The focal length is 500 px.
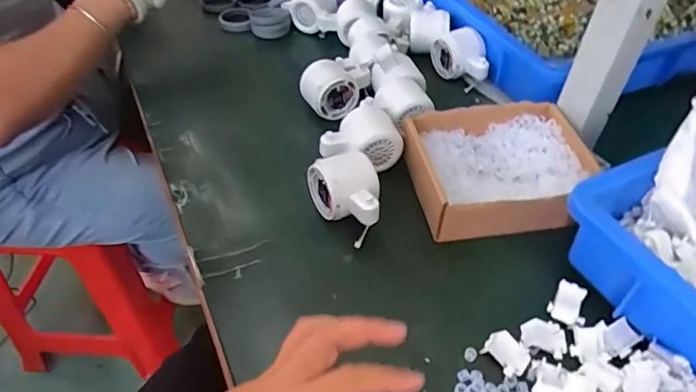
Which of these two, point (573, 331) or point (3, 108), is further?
point (3, 108)

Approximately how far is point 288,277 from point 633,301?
282mm

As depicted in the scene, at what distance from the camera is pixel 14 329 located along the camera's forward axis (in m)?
1.047

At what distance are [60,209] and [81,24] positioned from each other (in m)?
0.285

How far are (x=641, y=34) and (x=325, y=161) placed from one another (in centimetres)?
31.2

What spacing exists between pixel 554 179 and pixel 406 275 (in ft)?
0.589

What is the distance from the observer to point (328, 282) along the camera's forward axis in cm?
45.2

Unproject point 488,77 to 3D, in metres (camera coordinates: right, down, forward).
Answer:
(0.181, -0.153, 0.640)

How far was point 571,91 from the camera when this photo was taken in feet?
1.661

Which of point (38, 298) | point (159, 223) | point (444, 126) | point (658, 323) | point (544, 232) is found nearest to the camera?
point (658, 323)

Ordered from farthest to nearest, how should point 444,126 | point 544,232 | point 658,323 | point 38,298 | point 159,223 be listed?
point 38,298, point 159,223, point 444,126, point 544,232, point 658,323

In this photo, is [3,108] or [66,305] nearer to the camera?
[3,108]

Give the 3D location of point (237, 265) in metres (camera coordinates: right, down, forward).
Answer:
(-0.099, 0.062, 0.444)

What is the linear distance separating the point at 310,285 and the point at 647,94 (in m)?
0.524

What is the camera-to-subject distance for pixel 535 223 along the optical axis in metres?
0.473

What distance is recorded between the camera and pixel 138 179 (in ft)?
2.284

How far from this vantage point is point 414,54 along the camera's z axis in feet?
2.285

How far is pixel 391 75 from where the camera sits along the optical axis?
579mm

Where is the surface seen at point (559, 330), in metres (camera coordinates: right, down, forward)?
(0.172, 0.110, 0.404)

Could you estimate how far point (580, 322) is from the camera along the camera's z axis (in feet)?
1.340

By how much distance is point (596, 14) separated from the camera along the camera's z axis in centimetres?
45.6

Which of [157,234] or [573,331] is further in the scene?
[157,234]

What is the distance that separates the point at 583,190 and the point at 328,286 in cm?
23.3
